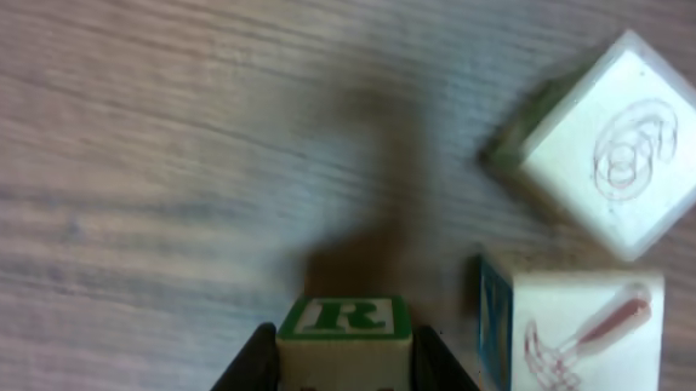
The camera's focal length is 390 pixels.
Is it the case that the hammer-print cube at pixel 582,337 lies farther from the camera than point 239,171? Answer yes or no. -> No
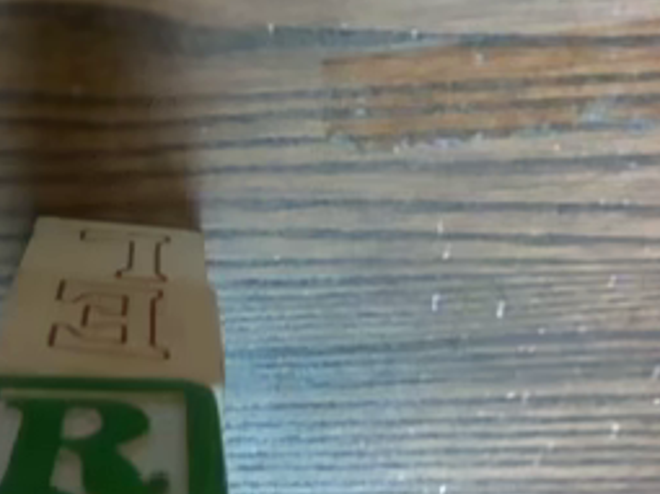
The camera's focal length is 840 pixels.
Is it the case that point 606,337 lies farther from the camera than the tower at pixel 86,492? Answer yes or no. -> Yes
